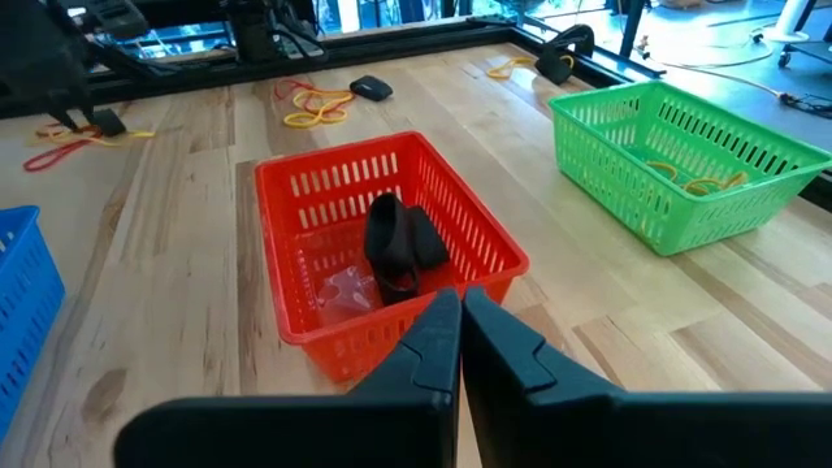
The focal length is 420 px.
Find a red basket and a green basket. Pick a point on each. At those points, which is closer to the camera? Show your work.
Red basket: pixel (319, 187), depth ≈ 28.9 cm
Green basket: pixel (628, 125), depth ≈ 36.6 cm
Compare the depths: 28.9 < 36.6
Answer: red basket
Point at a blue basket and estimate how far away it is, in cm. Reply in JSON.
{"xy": [30, 278], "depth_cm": 22.8}
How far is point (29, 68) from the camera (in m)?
0.30
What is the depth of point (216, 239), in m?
0.30
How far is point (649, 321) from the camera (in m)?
0.23
